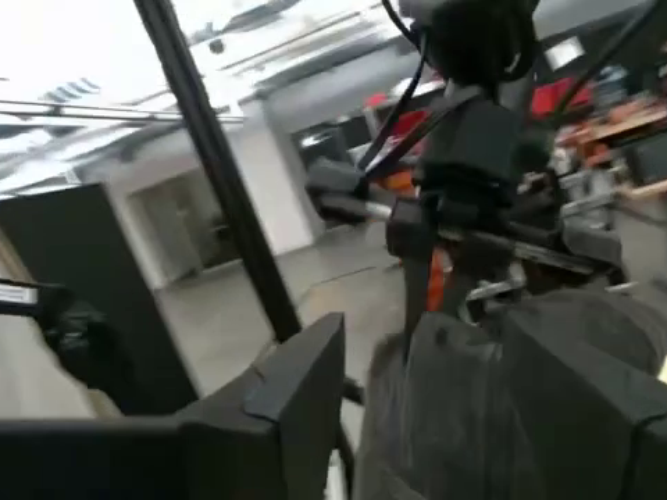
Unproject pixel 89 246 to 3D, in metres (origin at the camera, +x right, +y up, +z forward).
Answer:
(-1.411, 0.019, 2.772)

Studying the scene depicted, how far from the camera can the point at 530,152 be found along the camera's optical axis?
0.212m

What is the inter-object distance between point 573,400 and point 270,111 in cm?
592.7

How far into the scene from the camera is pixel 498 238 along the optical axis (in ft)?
0.781

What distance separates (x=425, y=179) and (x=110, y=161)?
6244 millimetres

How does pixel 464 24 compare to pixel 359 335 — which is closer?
pixel 464 24

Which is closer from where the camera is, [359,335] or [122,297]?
[122,297]

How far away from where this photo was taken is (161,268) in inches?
235.23

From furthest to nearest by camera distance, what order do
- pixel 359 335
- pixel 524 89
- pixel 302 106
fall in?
pixel 302 106 → pixel 359 335 → pixel 524 89

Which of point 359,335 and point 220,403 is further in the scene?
point 359,335

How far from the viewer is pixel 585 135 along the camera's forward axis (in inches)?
80.47

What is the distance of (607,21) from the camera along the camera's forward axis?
14.758 ft

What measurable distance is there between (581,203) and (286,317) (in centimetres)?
190.2

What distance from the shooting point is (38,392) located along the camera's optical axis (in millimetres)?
2195

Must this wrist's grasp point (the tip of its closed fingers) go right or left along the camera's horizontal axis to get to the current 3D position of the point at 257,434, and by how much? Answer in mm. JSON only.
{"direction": "left", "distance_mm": 30}

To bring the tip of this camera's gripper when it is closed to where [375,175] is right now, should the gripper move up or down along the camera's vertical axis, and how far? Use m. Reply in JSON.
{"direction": "up", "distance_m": 0.063}

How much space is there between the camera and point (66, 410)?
2.303m

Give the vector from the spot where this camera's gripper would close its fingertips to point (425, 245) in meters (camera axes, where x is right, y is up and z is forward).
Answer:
(0.030, 0.022, 0.138)

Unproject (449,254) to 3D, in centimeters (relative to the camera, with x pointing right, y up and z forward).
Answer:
(6.9, -0.3, 25.9)

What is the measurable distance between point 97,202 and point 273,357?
3.257m

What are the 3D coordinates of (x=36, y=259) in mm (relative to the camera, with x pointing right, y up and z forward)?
(-1487, -47, 2420)

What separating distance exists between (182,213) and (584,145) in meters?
4.924

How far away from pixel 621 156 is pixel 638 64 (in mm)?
3199

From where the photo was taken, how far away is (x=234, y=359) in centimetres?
384.9

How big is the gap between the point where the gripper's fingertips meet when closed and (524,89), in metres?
0.213

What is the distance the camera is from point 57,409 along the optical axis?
7.427 feet

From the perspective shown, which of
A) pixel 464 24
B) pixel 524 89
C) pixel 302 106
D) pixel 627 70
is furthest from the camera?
pixel 302 106
